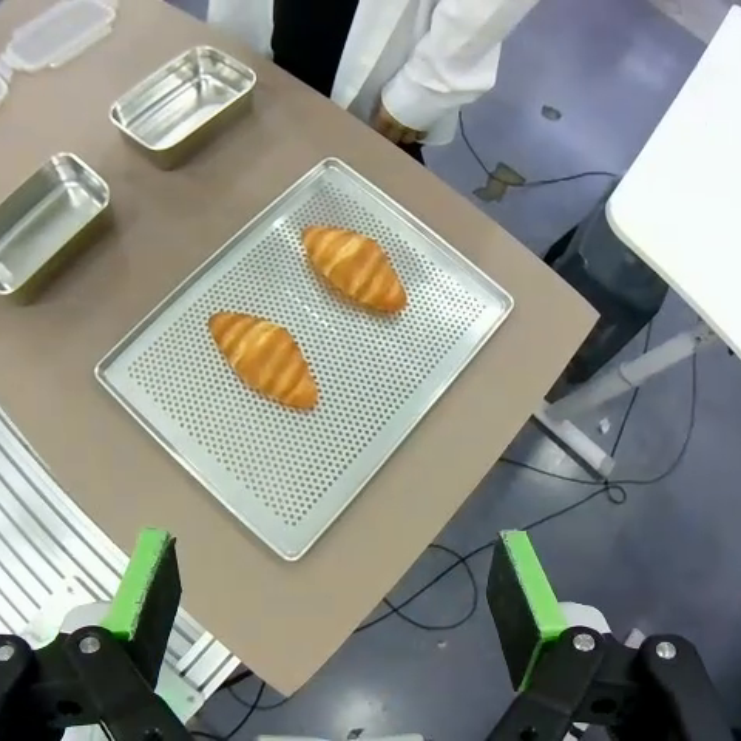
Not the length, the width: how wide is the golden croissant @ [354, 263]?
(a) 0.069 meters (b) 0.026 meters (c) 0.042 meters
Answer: (a)
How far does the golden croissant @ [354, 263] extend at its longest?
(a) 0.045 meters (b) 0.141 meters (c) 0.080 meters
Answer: (b)
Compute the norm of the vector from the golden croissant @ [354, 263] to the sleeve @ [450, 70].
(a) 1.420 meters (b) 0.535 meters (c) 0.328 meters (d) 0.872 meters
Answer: (c)
